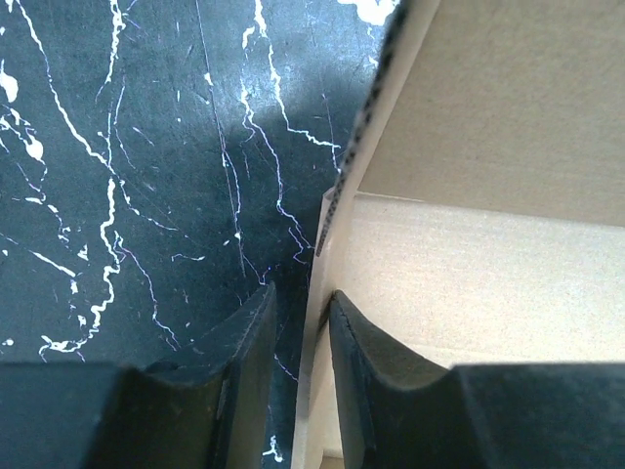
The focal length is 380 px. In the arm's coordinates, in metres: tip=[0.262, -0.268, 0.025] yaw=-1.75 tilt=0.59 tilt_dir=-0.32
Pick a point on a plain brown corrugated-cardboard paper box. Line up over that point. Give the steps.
Plain brown corrugated-cardboard paper box: at (476, 241)
Going straight down, the gripper lands at: (298, 275)
Error right in the picture ≈ 0.073 m
Error up in the picture ≈ 0.014 m
Picture right, in the arm's axes = (cos(yaw), sin(yaw)) = (cos(-1.75), sin(-1.75)) = (-0.178, -0.984)
Picture up, in the arm's axes = (-sin(yaw), cos(yaw)) = (0.984, -0.178)
Move = error right × picture right + error up × picture up = 0.073 × (-0.178, -0.984) + 0.014 × (0.984, -0.178) = (0.001, -0.074) m
Target = tip + move = (0.262, -0.268) + (0.001, -0.074) = (0.263, -0.342) m
Distance to move = √(0.001² + (-0.074)²) = 0.074 m
Lined up to begin with (within 0.02 m)? 0.074 ≥ 0.02, so no
